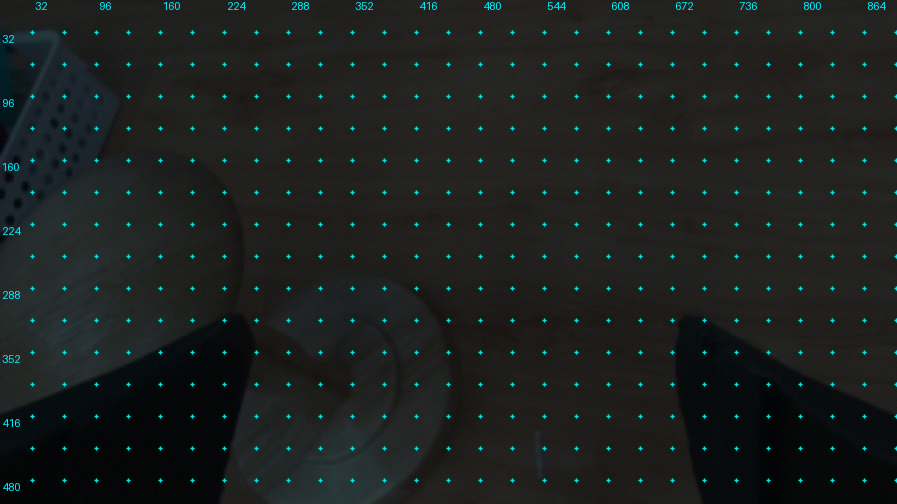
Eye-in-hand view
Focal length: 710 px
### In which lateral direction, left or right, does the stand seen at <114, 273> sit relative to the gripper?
left

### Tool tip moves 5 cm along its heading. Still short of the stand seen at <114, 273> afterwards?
Yes.

